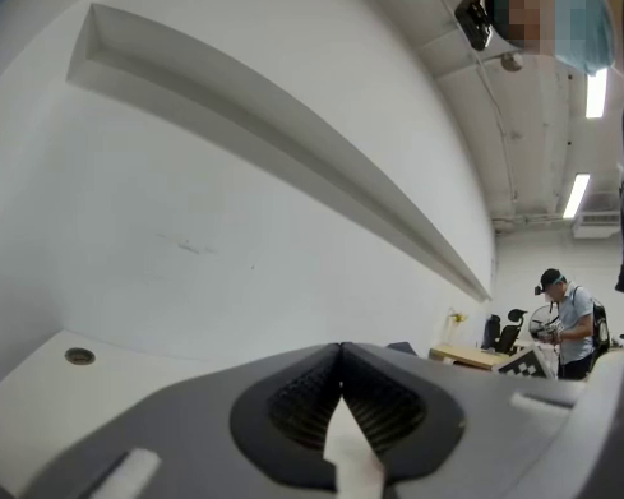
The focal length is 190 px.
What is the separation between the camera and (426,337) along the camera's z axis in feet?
3.98

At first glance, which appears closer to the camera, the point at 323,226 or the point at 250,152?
the point at 250,152

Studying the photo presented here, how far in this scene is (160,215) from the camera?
0.41 metres

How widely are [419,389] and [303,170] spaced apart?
0.69 meters

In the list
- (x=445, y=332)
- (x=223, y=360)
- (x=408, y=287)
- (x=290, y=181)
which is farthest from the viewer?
(x=445, y=332)

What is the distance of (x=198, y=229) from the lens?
1.527 feet

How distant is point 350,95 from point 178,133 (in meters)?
0.56

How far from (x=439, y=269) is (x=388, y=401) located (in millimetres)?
1649

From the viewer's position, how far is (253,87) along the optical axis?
427 millimetres

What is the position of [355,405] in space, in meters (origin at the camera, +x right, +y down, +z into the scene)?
(0.023, 0.089, 0.090)

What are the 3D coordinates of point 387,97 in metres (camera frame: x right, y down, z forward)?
(0.328, -0.702, 0.707)

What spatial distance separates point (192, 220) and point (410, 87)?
137.7cm

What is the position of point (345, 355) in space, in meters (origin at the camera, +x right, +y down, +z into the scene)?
(0.018, 0.060, 0.099)

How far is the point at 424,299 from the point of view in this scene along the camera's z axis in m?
1.18

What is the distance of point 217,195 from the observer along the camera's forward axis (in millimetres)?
496

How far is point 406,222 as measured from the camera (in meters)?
0.99

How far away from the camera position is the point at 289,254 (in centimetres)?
61.4

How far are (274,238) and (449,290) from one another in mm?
1745

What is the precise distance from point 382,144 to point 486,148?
8.141 ft

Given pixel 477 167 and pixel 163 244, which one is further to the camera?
pixel 477 167

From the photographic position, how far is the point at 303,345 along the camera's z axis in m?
0.62

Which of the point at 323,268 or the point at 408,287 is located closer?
the point at 323,268

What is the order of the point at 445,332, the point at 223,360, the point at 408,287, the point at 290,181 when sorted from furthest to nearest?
the point at 445,332 → the point at 408,287 → the point at 290,181 → the point at 223,360
